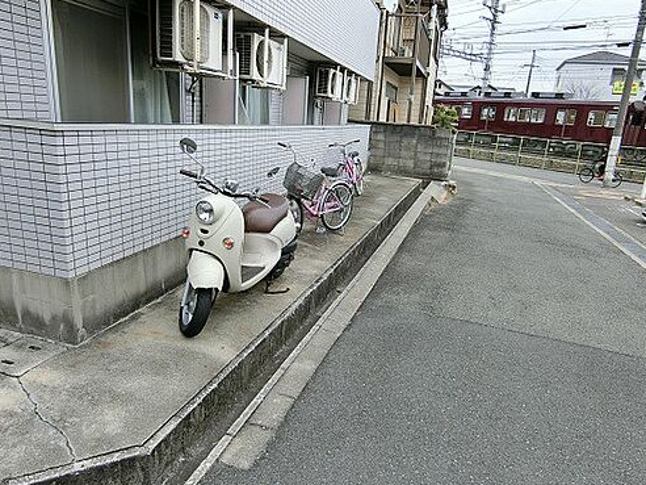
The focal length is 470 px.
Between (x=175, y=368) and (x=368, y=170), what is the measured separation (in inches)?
461

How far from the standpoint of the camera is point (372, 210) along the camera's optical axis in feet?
28.1

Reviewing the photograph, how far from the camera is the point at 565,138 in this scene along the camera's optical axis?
29823 mm

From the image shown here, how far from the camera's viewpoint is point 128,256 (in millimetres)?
3579

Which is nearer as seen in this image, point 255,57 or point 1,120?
point 1,120

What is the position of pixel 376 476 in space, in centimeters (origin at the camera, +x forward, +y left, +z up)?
(253, -29, -128)

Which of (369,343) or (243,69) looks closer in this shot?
(369,343)

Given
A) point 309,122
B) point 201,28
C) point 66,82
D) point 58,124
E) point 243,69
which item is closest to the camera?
point 58,124

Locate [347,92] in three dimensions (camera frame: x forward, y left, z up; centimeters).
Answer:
(1097, -58, 351)

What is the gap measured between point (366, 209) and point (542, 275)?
3.29 meters

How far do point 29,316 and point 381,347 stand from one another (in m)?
2.67

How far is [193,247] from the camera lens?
3446mm

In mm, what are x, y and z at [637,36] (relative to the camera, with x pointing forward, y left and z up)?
(18450, -12655, 8284)

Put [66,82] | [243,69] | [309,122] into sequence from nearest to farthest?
[66,82]
[243,69]
[309,122]

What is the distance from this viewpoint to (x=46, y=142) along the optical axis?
111 inches

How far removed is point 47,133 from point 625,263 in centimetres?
828

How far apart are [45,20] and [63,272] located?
5.76ft

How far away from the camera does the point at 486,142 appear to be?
31.5 m

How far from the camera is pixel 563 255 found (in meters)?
7.82

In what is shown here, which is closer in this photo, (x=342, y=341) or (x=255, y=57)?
(x=342, y=341)

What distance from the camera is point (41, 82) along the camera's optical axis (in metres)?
3.30

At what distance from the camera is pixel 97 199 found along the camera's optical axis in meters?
3.21

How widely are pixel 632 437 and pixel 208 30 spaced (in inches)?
188
